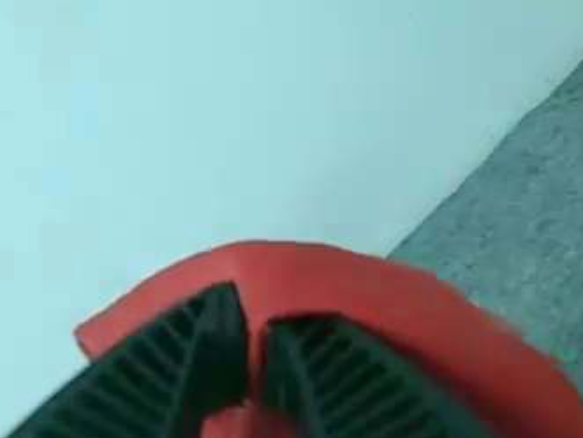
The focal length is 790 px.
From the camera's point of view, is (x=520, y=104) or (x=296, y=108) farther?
(x=520, y=104)

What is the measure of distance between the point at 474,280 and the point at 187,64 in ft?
0.832

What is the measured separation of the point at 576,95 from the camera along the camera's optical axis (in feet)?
2.077

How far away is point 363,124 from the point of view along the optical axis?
0.611m

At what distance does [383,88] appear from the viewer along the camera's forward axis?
606mm

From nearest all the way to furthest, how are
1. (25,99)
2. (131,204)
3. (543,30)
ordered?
1. (25,99)
2. (131,204)
3. (543,30)

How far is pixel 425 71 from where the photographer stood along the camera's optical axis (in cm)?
61.4

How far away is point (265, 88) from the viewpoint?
57.4 centimetres

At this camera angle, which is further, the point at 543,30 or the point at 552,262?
the point at 543,30

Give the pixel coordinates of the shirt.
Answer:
(435, 324)

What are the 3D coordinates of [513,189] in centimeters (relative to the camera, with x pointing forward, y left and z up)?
(60.5, -16.9, 2.3)

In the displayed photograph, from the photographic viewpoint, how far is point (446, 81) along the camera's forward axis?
0.624 meters

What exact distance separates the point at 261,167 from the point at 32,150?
164 millimetres

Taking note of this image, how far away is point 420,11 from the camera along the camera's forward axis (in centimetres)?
59.4

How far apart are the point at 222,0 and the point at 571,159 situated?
281 mm

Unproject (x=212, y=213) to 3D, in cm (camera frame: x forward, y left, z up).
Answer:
(59.1, 5.9, 0.4)

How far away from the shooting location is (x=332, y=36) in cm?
57.7

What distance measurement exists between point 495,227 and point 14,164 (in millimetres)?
343
